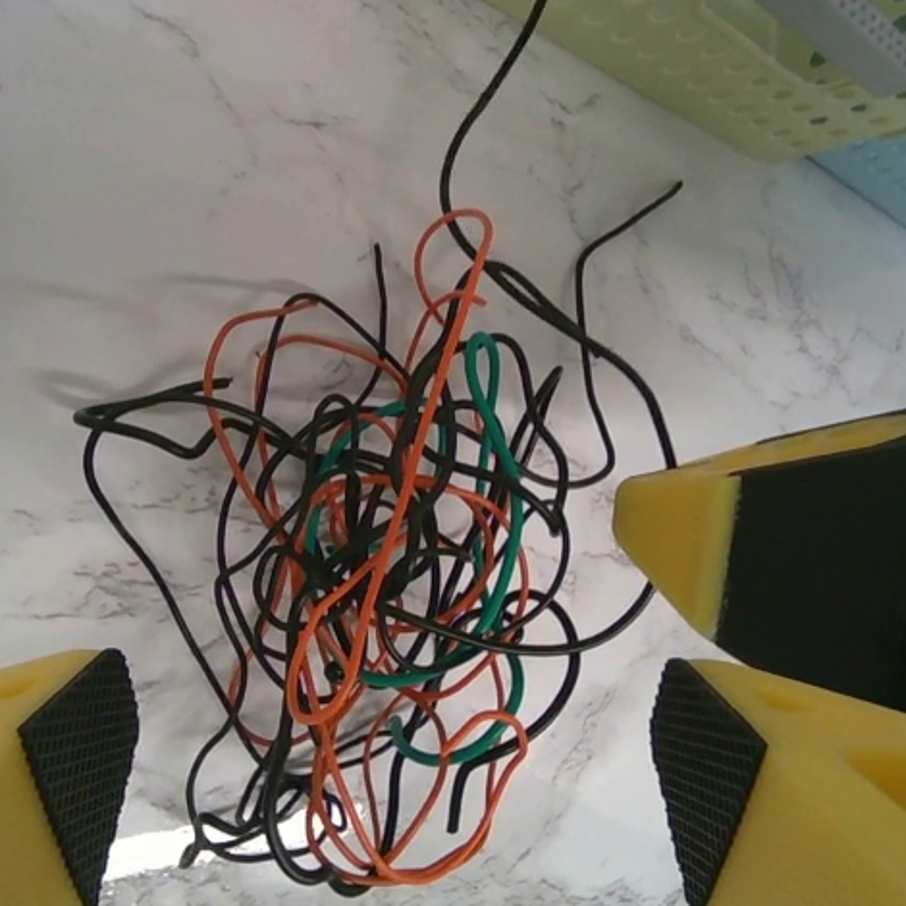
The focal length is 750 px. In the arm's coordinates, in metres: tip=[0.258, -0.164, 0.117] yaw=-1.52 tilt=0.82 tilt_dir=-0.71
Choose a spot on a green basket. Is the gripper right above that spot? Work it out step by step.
Green basket: at (739, 78)
Spot straight below the gripper: (137, 598)
Gap right in the picture: about 0.196 m
Gap up in the picture: about 0.176 m
Picture right, in the arm's axes = (cos(yaw), sin(yaw)) = (cos(-1.52), sin(-1.52)) = (0.051, -0.999)
Picture up, in the arm's axes = (-sin(yaw), cos(yaw)) = (0.999, 0.051)
Move = gap right * picture right + gap up * picture up = 0.196 * (0.051, -0.999) + 0.176 * (0.999, 0.051) = (0.186, -0.187) m
Target = tip + move = (0.258, -0.164) + (0.186, -0.187) = (0.444, -0.351) m
Distance to move = sqrt(0.186^2 + (-0.187)^2) = 0.264 m
Lined up (within 0.02 m)? 0.264 >= 0.02, so no
